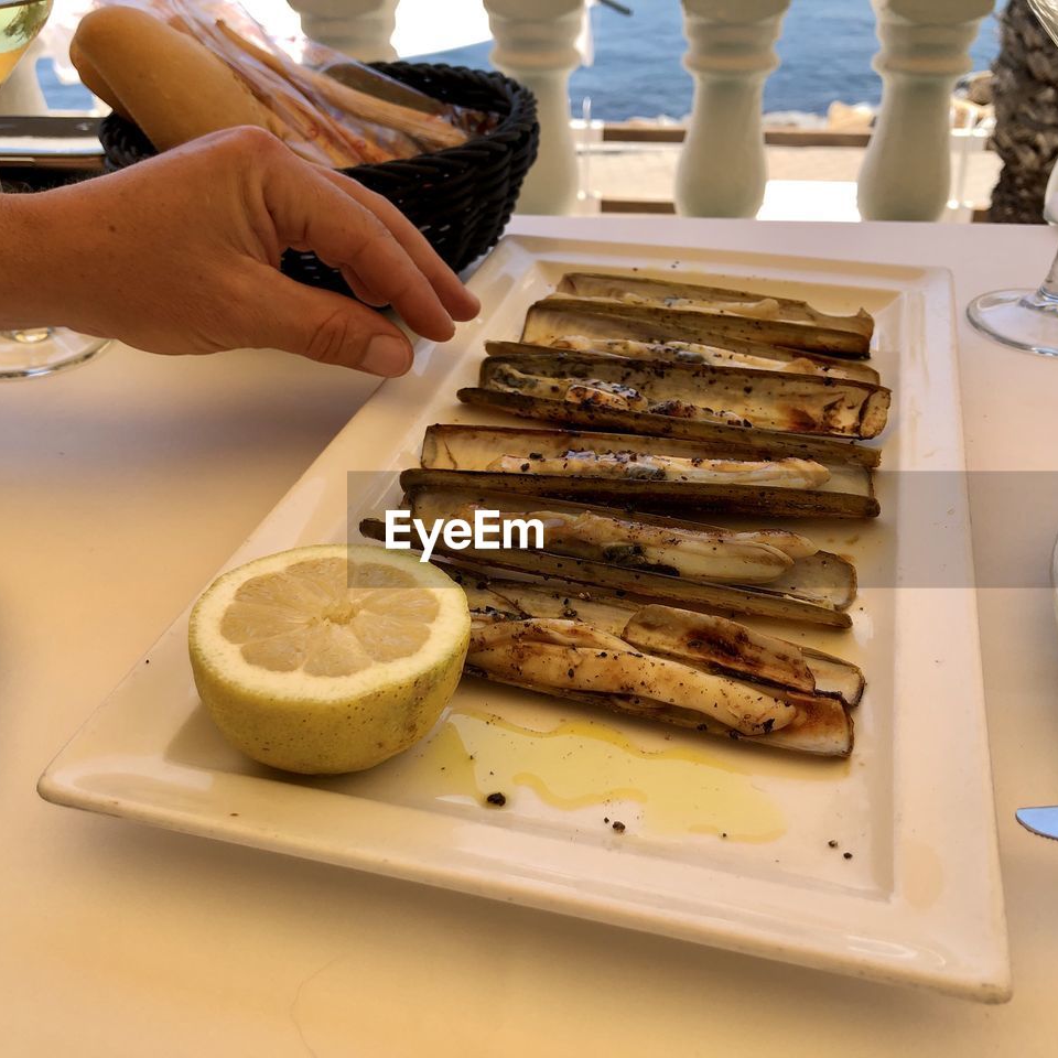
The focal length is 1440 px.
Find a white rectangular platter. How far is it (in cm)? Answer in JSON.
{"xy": [590, 766], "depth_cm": 36.1}
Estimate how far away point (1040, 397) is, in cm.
52.0
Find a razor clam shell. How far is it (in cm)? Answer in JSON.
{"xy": [643, 582], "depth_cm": 41.0}
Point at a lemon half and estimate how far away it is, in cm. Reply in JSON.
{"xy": [330, 655], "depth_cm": 34.3}
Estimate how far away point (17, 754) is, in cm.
37.5
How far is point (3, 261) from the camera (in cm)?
44.7
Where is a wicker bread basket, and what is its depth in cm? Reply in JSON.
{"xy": [421, 181], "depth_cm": 52.0}
